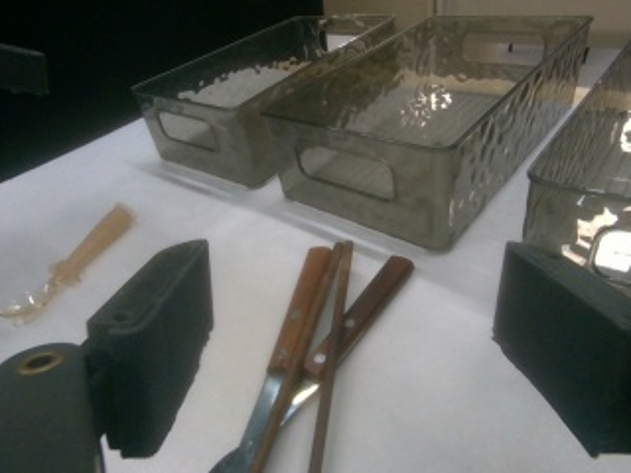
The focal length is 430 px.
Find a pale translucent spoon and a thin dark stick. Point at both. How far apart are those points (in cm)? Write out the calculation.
Pale translucent spoon: at (66, 269), depth ≈ 33.0 cm
Thin dark stick: at (312, 318), depth ≈ 24.0 cm
Difference across the image ≈ 19.2 cm
Depth difference = 33.0 − 24.0 = 9.0 cm
Total distance = √(difference across the image² + depth difference²) = √(19.2² + 9.0²) = 21.2 cm
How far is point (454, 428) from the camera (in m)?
0.19
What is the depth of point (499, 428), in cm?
18.7
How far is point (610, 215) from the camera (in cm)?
18.2
